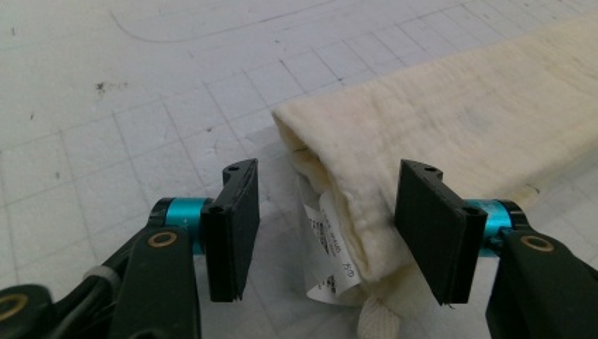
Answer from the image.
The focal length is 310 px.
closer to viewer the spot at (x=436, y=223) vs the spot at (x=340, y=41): the spot at (x=436, y=223)
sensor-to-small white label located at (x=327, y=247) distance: 3.4 inches
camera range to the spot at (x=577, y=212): 4.9 inches
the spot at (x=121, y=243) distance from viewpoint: 3.9 inches
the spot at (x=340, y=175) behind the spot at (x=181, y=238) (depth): 1.1 inches
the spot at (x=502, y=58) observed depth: 5.8 inches
